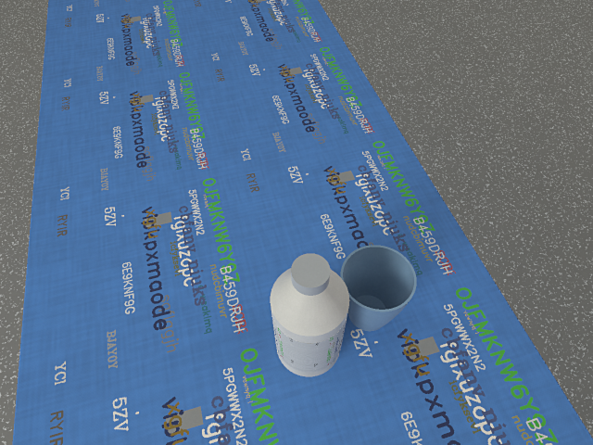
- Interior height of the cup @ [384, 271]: 79 millimeters
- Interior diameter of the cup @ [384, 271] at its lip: 67 millimeters
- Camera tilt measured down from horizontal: 54 deg
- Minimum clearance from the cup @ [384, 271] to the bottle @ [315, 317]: 6 millimeters
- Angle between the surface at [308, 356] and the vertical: 0 deg
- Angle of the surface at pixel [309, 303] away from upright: 34 deg
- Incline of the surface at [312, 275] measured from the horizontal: 0 deg
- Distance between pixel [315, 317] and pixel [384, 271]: 138 millimeters
